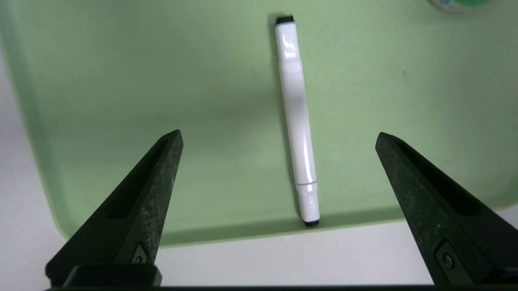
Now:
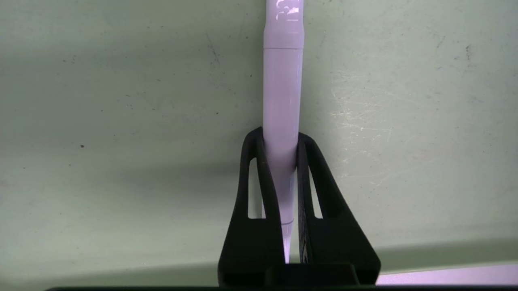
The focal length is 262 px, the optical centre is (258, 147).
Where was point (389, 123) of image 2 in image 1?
[361, 118]
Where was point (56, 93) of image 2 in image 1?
[155, 99]
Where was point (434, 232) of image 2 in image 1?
hidden
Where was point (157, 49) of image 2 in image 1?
[220, 72]
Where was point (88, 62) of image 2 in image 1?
[177, 80]
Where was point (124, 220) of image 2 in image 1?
[185, 188]
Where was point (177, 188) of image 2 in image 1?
[224, 163]
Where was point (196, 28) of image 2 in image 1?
[244, 60]
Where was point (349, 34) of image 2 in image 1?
[333, 64]
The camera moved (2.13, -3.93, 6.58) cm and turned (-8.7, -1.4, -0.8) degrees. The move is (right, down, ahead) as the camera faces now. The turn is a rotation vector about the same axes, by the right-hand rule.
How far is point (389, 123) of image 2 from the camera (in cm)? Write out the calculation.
Match in image 1: (361, 118)
Lens distortion: small
Without the rotation = (361, 118) rotated by (8.7, 1.4, 0.8) degrees = (372, 78)
Disparity in y = 78 - 123 = -45 px
Pixels from centre = 78 - 147 = -69 px
Depth = (focal length * move down - pixels from centre * move ahead) / disparity = (262 * (-3.93) - (-69) * 6.58) / (-45) = (-1029.66 - (-454.02)) / (-45) = -575.64 / (-45) = 12.8 cm
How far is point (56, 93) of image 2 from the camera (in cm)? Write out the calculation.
Match in image 1: (155, 99)
Lens distortion: small
Without the rotation = (155, 99) rotated by (8.7, 1.4, 0.8) degrees = (159, 56)
Disparity in x = 159 - 56 = 103 px
Pixels from centre = 159 - 258 = -99 px
Depth = (focal length * move right - pixels from centre * move ahead) / disparity = (262 * 2.13 - (-99) * 6.58) / 103 = (558.06 - (-651.42)) / 103 = 1209.48 / 103 = 11.7 cm
